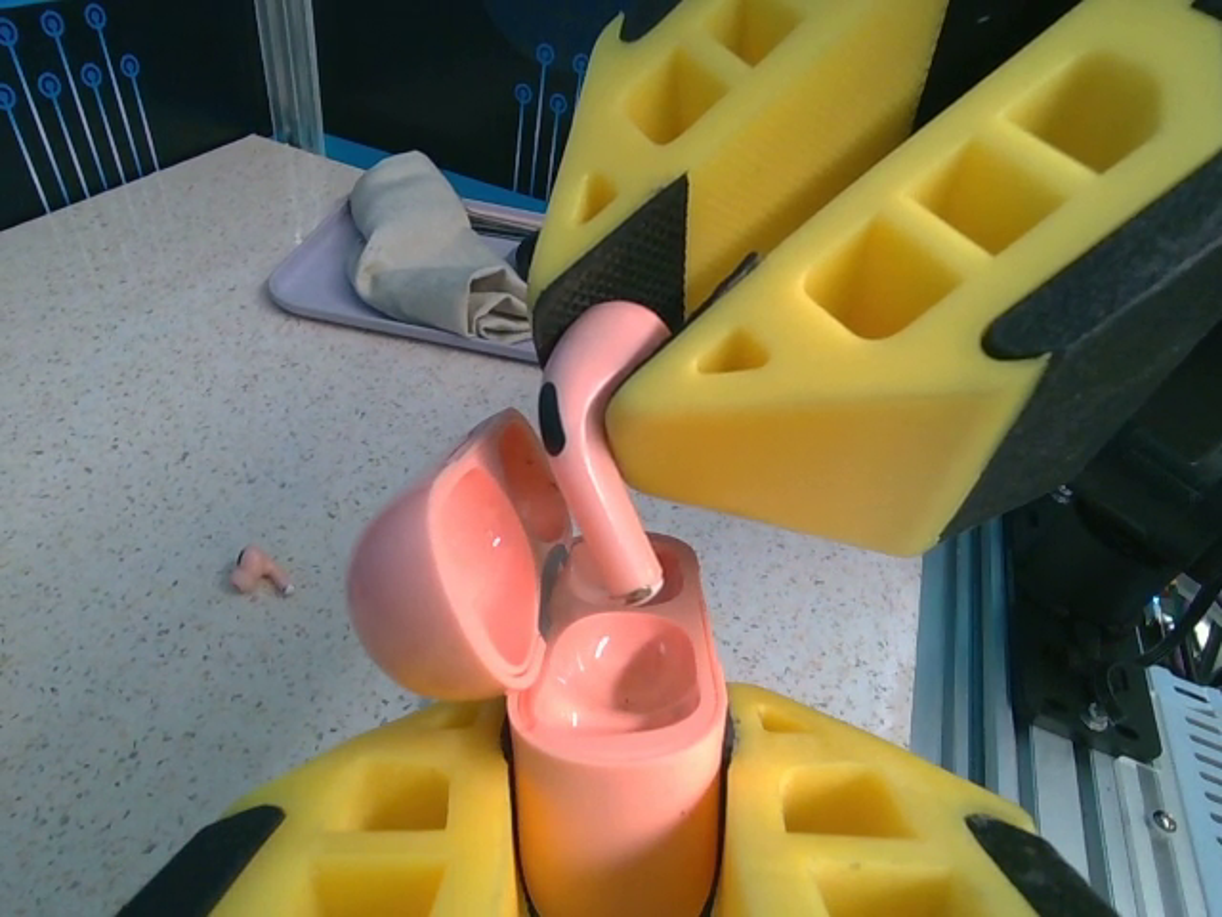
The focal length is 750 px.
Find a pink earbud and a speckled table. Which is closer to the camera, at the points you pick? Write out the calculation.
Pink earbud: at (596, 430), depth ≈ 7.6 cm
Speckled table: at (134, 383), depth ≈ 46.0 cm
Compare the depths: 7.6 < 46.0
Closer to the camera: pink earbud
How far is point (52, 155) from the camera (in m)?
0.580
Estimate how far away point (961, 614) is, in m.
0.432
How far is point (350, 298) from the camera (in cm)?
55.5
